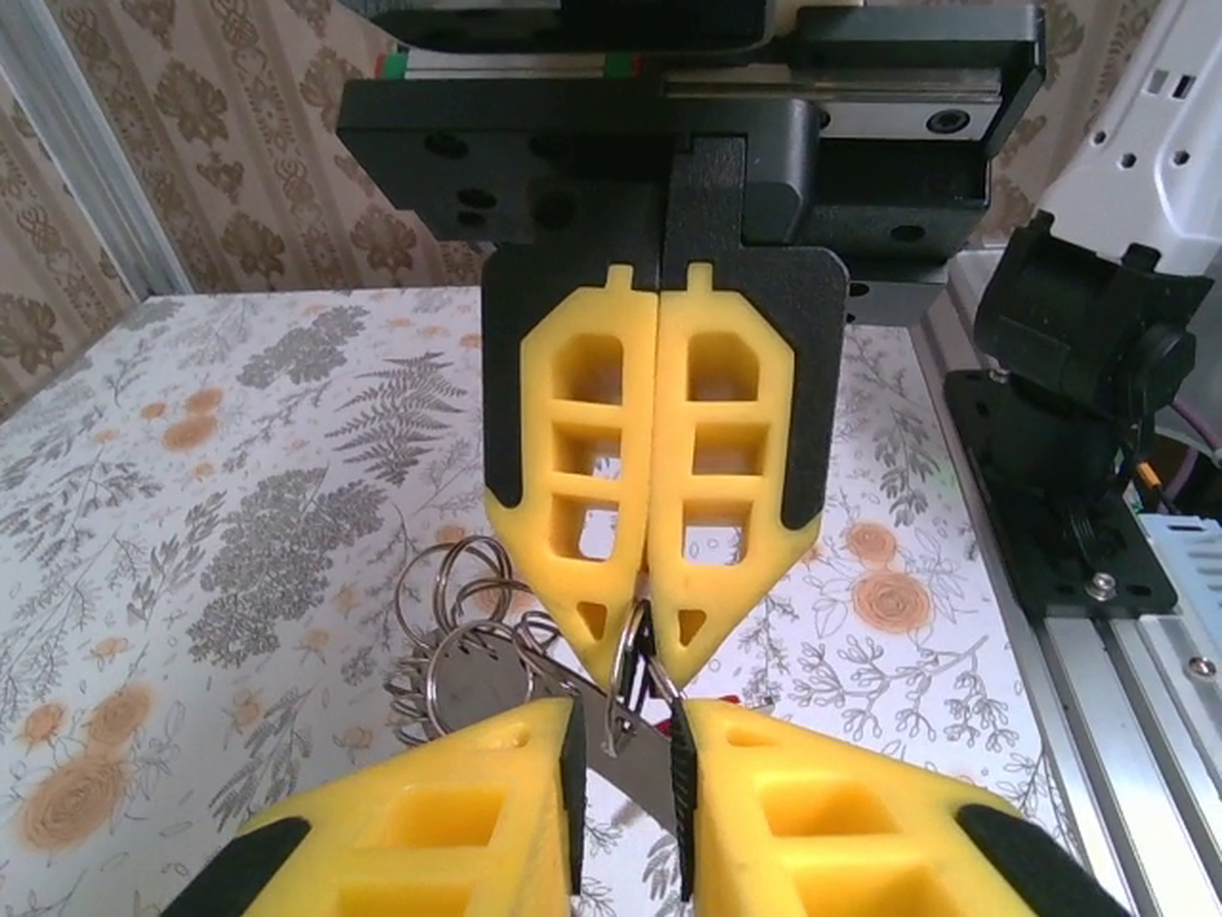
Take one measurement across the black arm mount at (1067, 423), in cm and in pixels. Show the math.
Physical size ≈ 17.1 cm
Edges: (1046, 613), (1088, 250)
Size in pixels = √((1088 - 1046)² + (613 - 250)²) = 365 px
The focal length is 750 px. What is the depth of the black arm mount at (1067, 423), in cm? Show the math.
Distance = focal length × physical size / size in pixels = 750 × 17.1 / 365 = 35.1 cm
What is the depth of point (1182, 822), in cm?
29.0
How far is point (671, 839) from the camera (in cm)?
30.2
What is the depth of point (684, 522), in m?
0.12
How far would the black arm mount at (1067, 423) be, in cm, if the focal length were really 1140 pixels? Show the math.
Distance = focal length × physical size / size in pixels = 1140 × 17.1 / 365 = 53.4 cm
